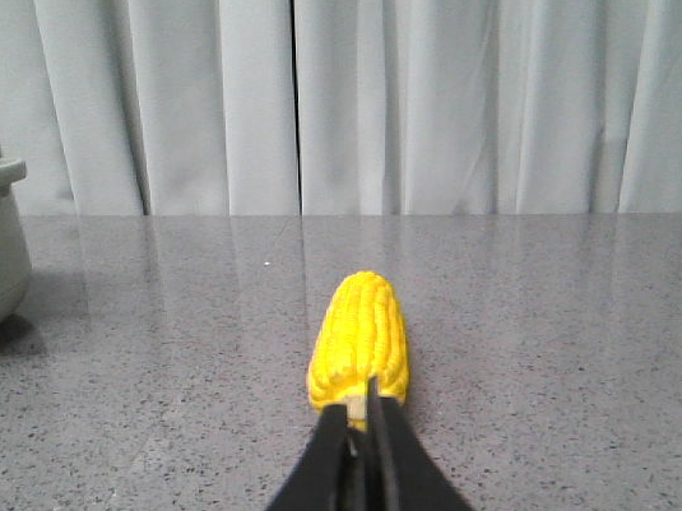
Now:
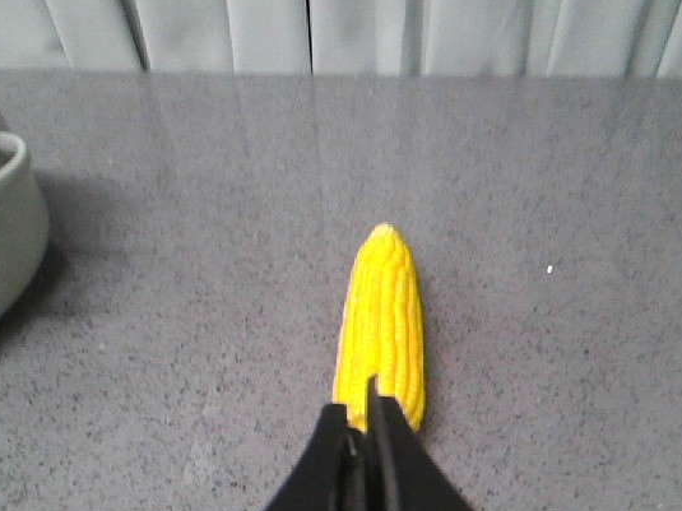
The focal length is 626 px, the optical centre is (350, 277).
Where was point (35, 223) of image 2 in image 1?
[16, 264]
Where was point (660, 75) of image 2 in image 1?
[621, 211]
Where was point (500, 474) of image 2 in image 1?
[498, 457]
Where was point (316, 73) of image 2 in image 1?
[305, 214]
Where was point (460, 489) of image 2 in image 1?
[453, 469]
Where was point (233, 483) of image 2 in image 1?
[190, 469]
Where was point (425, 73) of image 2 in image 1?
[404, 213]
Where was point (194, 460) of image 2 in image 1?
[147, 452]
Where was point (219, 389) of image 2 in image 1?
[184, 400]
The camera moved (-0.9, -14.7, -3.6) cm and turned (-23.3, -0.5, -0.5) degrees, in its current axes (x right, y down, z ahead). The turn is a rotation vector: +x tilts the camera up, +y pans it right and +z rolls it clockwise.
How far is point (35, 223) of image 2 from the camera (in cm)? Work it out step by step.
In image 1: (16, 264)
Lens distortion: small
With the camera's turn undone = (16, 264) rotated by (23.3, 0.5, 0.5) degrees = (-8, -11)
Shift in y = -11 - 223 = -234 px
Pixels from centre = -11 - 277 = -288 px
Depth = (focal length * move down - pixels from centre * move ahead) / shift = (626 * (-14.7) - (-288) * (-3.6)) / (-234) = (-9202.2 - 1036.8) / (-234) = -10239 / (-234) = 43.8 cm
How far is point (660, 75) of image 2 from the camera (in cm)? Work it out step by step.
In image 1: (621, 211)
Lens distortion: small
With the camera's turn undone = (621, 211) rotated by (23.3, 0.5, 0.5) degrees = (668, -73)
Shift in y = -73 - 75 = -148 px
Pixels from centre = -73 - 277 = -350 px
Depth = (focal length * move down - pixels from centre * move ahead) / shift = (626 * (-14.7) - (-350) * (-3.6)) / (-148) = (-9202.2 - 1260) / (-148) = -10462.2 / (-148) = 70.7 cm
